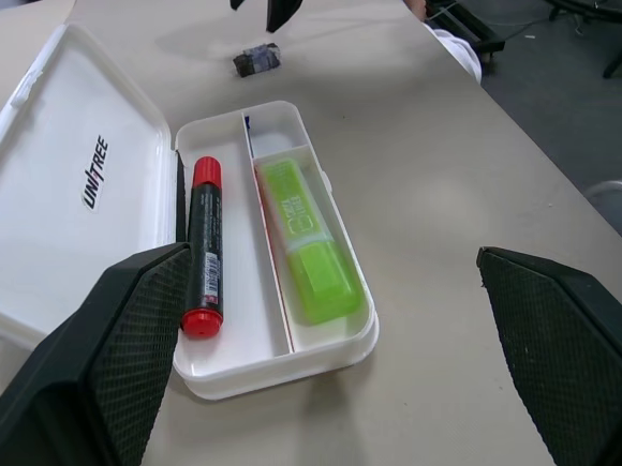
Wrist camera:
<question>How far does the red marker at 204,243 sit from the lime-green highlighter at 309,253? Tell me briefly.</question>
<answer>Estimated: 5.3 cm.</answer>
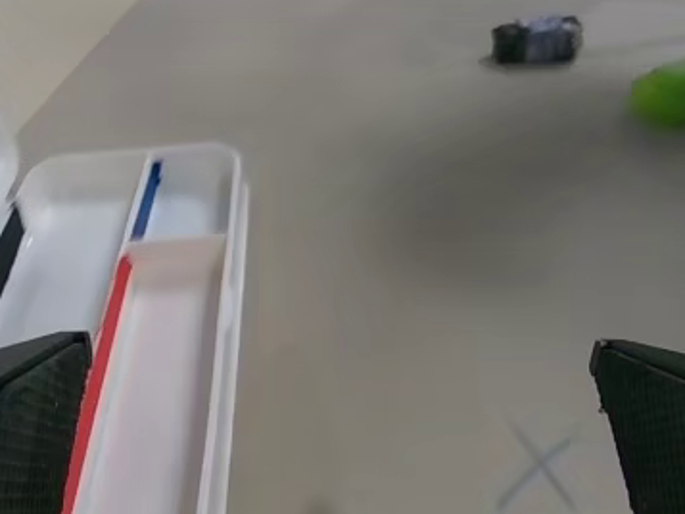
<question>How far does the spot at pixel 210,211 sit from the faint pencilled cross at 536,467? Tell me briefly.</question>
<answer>Estimated: 15.7 cm.</answer>
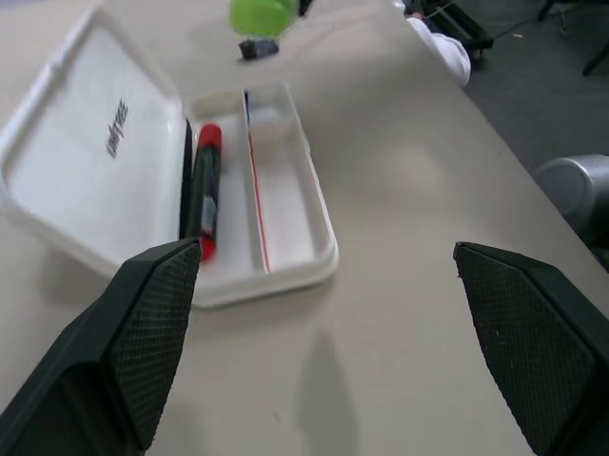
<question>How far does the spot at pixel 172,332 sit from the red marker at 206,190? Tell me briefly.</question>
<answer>Estimated: 15.9 cm.</answer>
